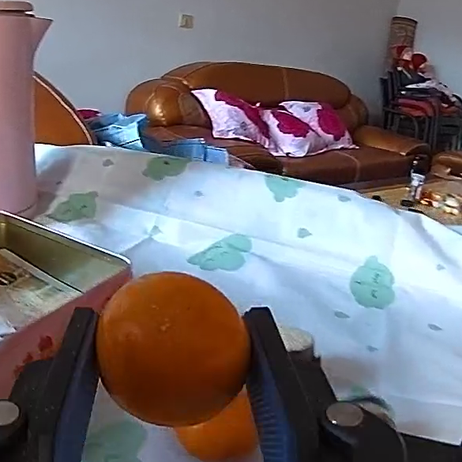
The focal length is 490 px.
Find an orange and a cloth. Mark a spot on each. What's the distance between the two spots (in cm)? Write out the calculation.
Orange: pixel (172, 341), depth ≈ 9.4 cm
Cloth: pixel (418, 313), depth ≈ 37.4 cm
Difference in the image plane ≈ 23.0 cm
Depth difference = 37.4 - 9.4 = 28.0 cm
Straight-line distance = √(difference in the image plane² + depth difference²) = √(23.0² + 28.0²) = 36.2 cm
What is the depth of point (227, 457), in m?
0.209
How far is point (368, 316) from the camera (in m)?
0.367
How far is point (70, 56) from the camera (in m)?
2.658
